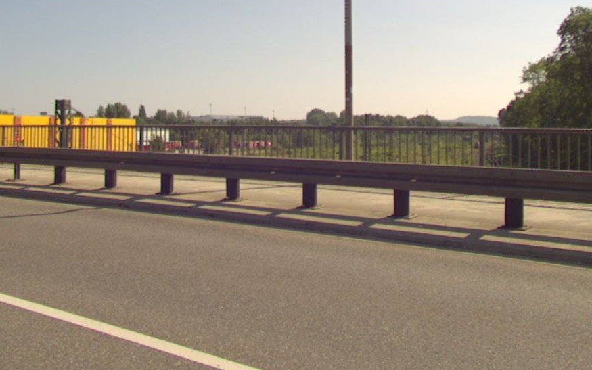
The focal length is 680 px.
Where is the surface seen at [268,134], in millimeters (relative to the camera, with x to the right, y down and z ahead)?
(-535, -926, 12678)

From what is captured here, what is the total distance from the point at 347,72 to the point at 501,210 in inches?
164

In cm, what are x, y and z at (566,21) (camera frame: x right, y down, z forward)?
(3191, -1875, 7969)

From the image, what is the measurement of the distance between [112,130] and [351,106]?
586 cm

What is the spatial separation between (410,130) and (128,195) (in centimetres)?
460

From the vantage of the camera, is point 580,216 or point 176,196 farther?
point 176,196

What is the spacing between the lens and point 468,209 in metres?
8.95

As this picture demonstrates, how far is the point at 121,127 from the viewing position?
1476 cm

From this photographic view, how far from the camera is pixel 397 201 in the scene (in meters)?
9.62

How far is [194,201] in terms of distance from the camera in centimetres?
993

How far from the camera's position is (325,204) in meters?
9.20

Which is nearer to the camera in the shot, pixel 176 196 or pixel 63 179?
pixel 176 196

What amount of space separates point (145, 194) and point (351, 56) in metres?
4.27

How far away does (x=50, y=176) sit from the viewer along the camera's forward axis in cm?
1416

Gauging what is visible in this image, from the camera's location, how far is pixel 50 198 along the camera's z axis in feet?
35.3

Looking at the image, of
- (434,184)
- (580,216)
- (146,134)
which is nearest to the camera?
(434,184)

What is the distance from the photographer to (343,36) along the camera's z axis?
1186 cm

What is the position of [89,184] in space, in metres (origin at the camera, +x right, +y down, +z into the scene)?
(-3.87, -0.02, 12.53)

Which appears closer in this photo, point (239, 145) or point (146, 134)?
point (239, 145)

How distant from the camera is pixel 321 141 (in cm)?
1195

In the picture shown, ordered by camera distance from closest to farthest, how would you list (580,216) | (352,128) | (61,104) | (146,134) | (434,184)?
(434,184) → (580,216) → (352,128) → (146,134) → (61,104)

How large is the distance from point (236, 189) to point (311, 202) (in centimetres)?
132

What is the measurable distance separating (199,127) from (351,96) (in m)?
3.33
